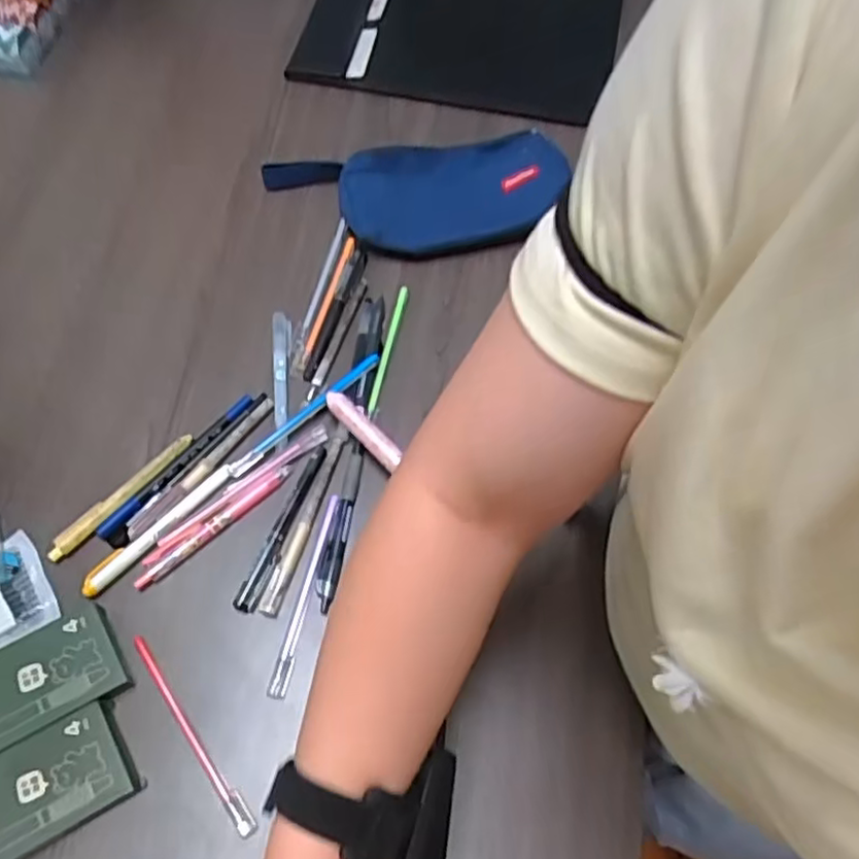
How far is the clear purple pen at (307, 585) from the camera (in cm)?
49.7
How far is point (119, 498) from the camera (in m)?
0.52
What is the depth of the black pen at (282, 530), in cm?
51.4
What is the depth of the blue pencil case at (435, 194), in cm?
62.9
